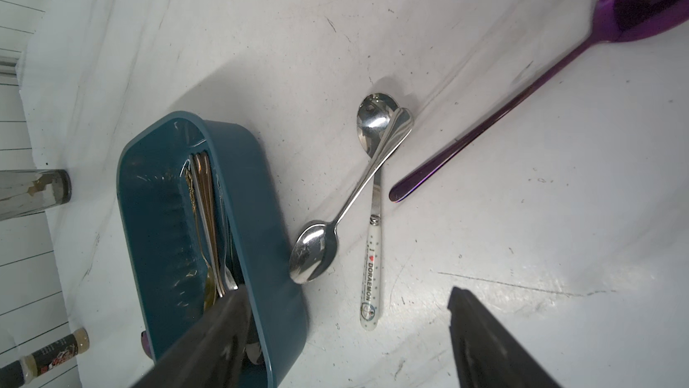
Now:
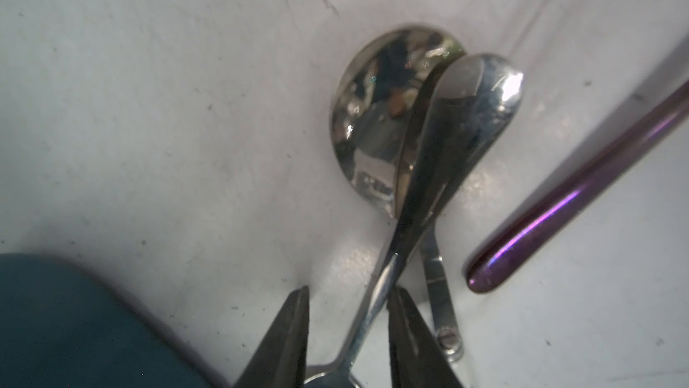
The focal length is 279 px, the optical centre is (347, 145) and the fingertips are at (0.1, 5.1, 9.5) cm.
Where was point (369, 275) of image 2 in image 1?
[356, 182]
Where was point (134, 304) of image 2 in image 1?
[266, 164]
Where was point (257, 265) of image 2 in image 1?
[318, 163]
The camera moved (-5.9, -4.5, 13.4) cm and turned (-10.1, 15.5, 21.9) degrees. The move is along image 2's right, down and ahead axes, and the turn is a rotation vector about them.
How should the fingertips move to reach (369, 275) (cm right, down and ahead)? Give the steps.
Match in image 1: (356, 182)
Lens distortion: small
Corrected for the turn = (356, 182) rotated by (10.1, -15.5, -21.9) degrees = (285, 142)
Parallax in y = 142 − 275 = -133 px
Pixels from centre = 142 − 145 = -3 px
Depth = (focal length × move down − pixels from centre × move ahead) ÷ parallax = (279 × (-4.5) − (-3) × 13.4) ÷ (-133) = (-1255.5 − (-40.2)) ÷ (-133) = -1215.3 ÷ (-133) = 9.1 cm
Right of the camera ≈ 0.7 cm
Down from the camera ≈ 4.0 cm
Offset = (right, down, depth) − fingertips = (0.7, 4.0, 9.1) − (0.1, 5.1, 9.5) = (0.6, -1.1, -0.4) cm
Between the fingers? maybe
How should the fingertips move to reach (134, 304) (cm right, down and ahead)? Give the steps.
Match in image 1: (266, 164)
Lens distortion: small
Corrected for the turn = (266, 164) rotated by (10.1, -15.5, -21.9) degrees = (183, 163)
Parallax in y = 163 − 304 = -141 px
Pixels from centre = 163 − 145 = 18 px
Depth = (focal length × move down − pixels from centre × move ahead) ÷ parallax = (279 × (-4.5) − 18 × 13.4) ÷ (-141) = (-1255.5 − 241.2) ÷ (-141) = -1496.7 ÷ (-141) = 10.6 cm
Right of the camera ≈ -8.1 cm
Down from the camera ≈ 5.7 cm
Offset = (right, down, depth) − fingertips = (-8.1, 5.7, 10.6) − (0.1, 5.1, 9.5) = (-8.2, 0.6, 1.1) cm
Between the fingers? no
